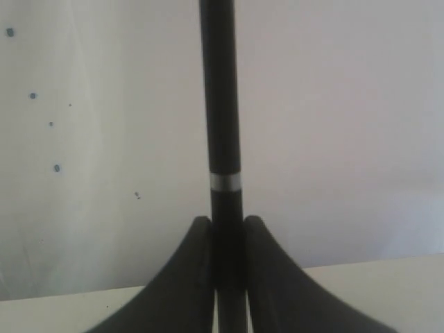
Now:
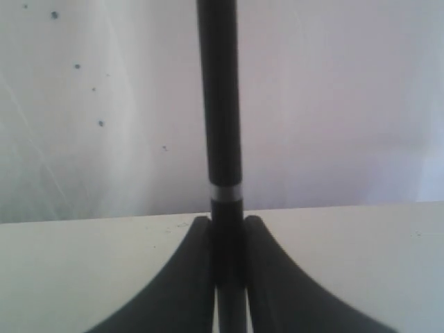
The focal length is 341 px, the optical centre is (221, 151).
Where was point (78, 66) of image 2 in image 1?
[33, 96]
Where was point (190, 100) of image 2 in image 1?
[169, 134]
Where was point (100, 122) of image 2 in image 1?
[56, 166]
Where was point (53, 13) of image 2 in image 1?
[9, 30]
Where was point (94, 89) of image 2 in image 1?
[51, 124]
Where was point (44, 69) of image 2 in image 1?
out of view
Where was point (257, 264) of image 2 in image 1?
on the gripper
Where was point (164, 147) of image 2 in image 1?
[135, 196]
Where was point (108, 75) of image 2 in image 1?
[70, 106]
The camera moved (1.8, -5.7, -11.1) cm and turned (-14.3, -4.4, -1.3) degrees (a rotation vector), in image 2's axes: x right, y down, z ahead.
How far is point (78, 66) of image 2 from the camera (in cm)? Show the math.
Same point in image 1: (33, 96)
Lens distortion: small
Corrected for the turn = (33, 96) rotated by (14.3, 4.4, 1.3) degrees = (56, 3)
Shift in y = 3 - 66 = -63 px
Pixels from centre = 3 - 151 = -148 px
Depth = (focal length × move down - pixels from centre × move ahead) / shift = (341 × (-5.7) - (-148) × (-11.1)) / (-63) = (-1943.7 - 1642.8) / (-63) = -3586.5 / (-63) = 56.9 cm
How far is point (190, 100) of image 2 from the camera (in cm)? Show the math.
Same point in image 1: (169, 134)
Lens distortion: small
Corrected for the turn = (169, 134) rotated by (14.3, 4.4, 1.3) degrees = (195, 45)
Shift in y = 45 - 100 = -55 px
Pixels from centre = 45 - 151 = -106 px
Depth = (focal length × move down - pixels from centre × move ahead) / shift = (341 × (-5.7) - (-106) × (-11.1)) / (-55) = (-1943.7 - 1176.6) / (-55) = -3120.3 / (-55) = 56.7 cm
